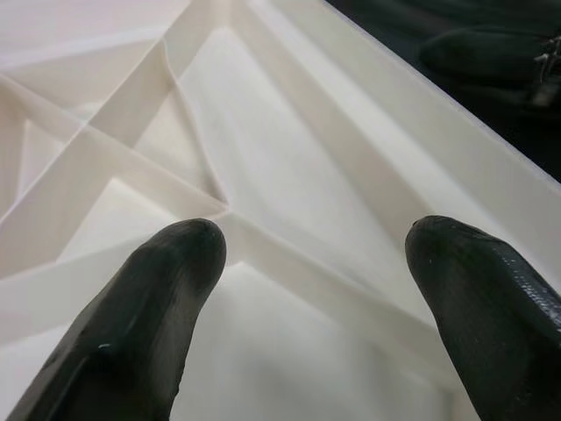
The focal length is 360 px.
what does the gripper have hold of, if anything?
it doesn't seem to be holding anything.
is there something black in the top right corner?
yes, there is
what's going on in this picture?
two dark gripper fingers are spread apart over a white surface with raised ribs that split it into sections, with something black in the top right corner.
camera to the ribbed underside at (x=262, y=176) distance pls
16.0 centimetres
